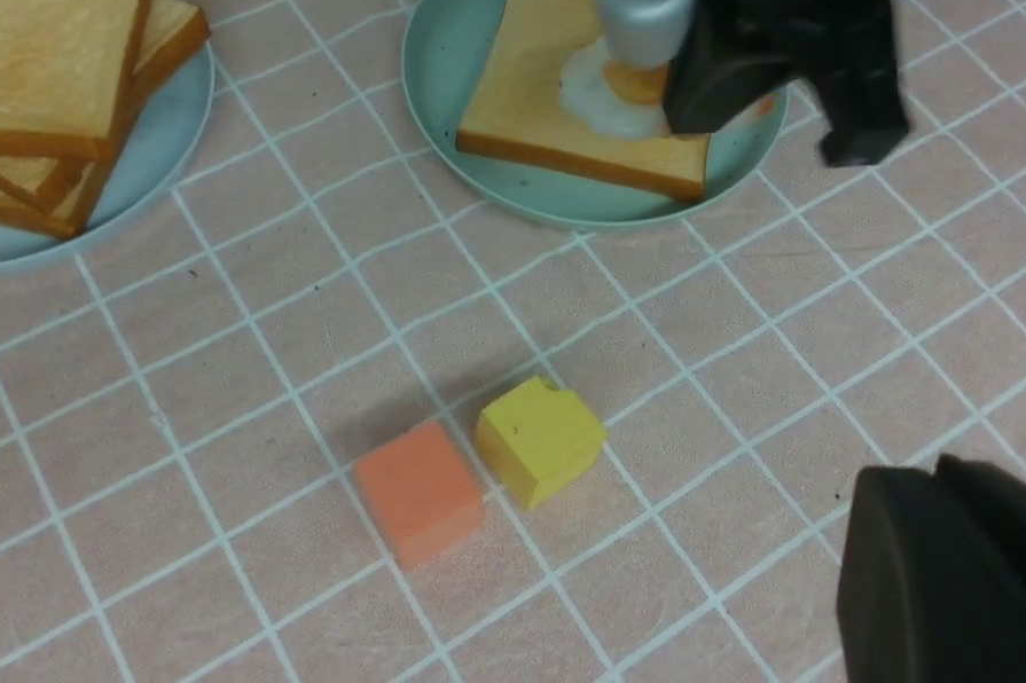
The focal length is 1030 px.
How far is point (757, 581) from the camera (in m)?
0.406
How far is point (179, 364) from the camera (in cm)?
43.9
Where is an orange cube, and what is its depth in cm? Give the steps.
Pixel: (417, 486)
Edges: (373, 520), (467, 469)
Size in pixels = √((467 − 373)² + (520 − 469)²) = 107 px
True size ≈ 3.8 cm
Distance from the camera = focal length × true size ÷ size in pixels = 1030 × 3.8 ÷ 107 = 36.6 cm
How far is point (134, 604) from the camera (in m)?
0.386
